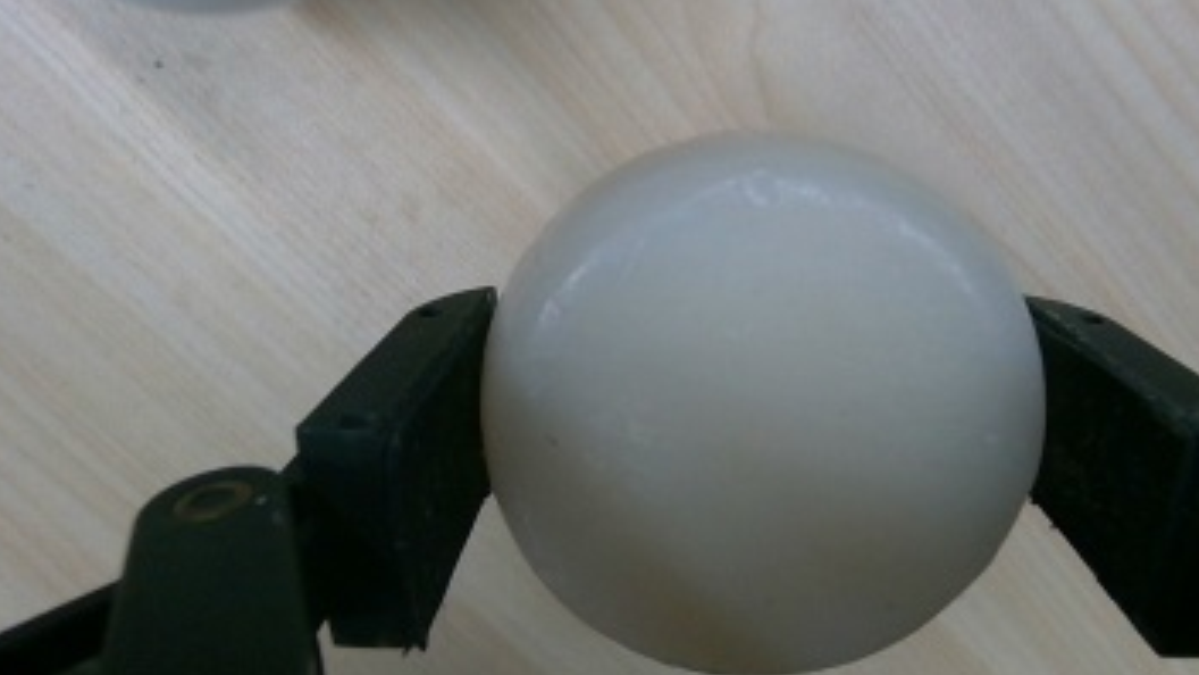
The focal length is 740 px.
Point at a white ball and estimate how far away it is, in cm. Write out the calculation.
Pixel: (768, 390)
Endpoints: (485, 405), (1040, 405)
Apparent size = 1040 - 485 = 555 px
Real size ≈ 6.0 cm
Distance = focal length × real size / apparent size = 740 × 6.0 / 555 = 8.0 cm
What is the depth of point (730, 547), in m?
0.078
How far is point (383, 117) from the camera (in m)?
0.158
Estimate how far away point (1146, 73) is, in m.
0.164
